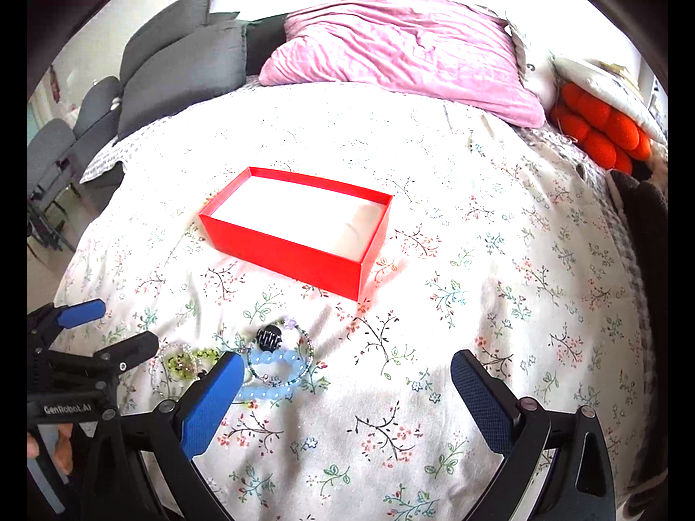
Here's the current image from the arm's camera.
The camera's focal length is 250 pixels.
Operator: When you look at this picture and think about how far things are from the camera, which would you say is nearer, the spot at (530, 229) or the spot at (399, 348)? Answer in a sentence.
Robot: Between the spot at (530, 229) and the spot at (399, 348), the lens is nearest to the spot at (399, 348).
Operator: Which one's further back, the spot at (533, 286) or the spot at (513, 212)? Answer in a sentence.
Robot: From the camera's viewpoint, the farther of the spot at (533, 286) and the spot at (513, 212) is the spot at (513, 212).
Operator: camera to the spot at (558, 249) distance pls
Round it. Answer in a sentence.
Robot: Along the camera's viewing axis, the spot at (558, 249) is 25 centimeters out.
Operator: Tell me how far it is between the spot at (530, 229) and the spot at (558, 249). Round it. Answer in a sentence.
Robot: A straight line from the spot at (530, 229) to the spot at (558, 249) would be 5 centimeters long.
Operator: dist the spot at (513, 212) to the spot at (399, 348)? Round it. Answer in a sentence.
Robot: The distance separating the spot at (513, 212) and the spot at (399, 348) is roughly 25 centimeters.
